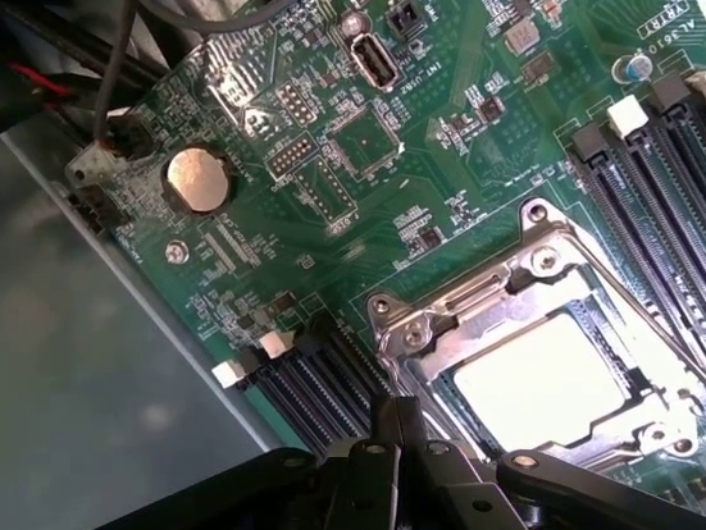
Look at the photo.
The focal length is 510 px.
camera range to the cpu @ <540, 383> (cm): 15.9
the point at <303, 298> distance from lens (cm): 17.0
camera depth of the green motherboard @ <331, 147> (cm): 15.1
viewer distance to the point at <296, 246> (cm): 16.4
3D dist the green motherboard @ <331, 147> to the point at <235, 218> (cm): 3.9
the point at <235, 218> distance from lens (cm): 16.4
